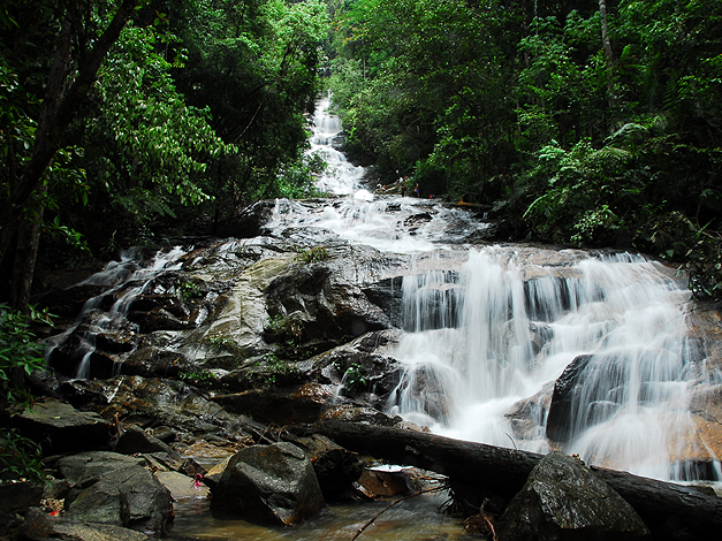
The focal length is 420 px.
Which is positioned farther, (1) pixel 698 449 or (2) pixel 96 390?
(2) pixel 96 390

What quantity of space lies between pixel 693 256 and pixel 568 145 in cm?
800

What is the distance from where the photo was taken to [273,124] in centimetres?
1648

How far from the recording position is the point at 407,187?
24012 mm

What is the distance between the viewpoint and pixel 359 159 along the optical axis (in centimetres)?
3266

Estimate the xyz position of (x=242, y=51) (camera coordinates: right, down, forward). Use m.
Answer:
(-4.03, -7.47, 14.45)

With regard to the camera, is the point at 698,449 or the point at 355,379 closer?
the point at 698,449

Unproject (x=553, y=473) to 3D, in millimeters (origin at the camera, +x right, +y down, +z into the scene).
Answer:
(1337, 1411, 2904)

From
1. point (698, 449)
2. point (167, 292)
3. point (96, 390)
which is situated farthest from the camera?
point (167, 292)

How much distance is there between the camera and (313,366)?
7.55m

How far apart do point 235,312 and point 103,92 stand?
4691 mm

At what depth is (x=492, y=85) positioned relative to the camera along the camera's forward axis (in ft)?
49.1

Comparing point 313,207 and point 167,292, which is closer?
point 167,292

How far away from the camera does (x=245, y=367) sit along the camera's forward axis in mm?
7836

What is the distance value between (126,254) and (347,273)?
7800 millimetres

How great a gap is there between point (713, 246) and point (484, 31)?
11403mm

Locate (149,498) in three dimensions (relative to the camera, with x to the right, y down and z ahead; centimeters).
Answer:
(-170, 184, 344)

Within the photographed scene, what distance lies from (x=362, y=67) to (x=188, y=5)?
74.6ft

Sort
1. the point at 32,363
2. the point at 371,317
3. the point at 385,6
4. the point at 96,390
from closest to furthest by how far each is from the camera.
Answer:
the point at 32,363 < the point at 96,390 < the point at 371,317 < the point at 385,6

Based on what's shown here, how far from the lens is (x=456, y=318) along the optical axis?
8.55 m

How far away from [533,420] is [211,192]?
1318cm

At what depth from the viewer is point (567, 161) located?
36.1 ft

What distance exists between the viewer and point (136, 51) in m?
7.23
